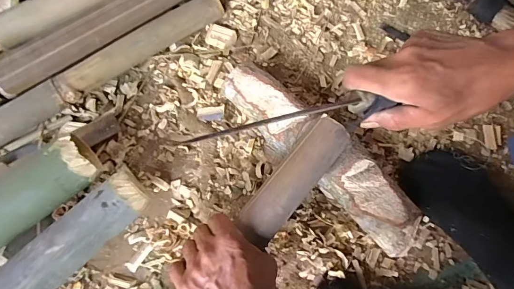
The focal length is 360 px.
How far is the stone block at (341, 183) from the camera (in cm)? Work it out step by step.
Endpoints: (226, 77), (416, 236)
Actual span ≈ 35.0 cm
Apparent span = √((416 - 226)² + (236 - 77)²) = 248 px
Distance from the camera = focal length · actual span / apparent span = 360 · 35.0 / 248 = 50.8 cm
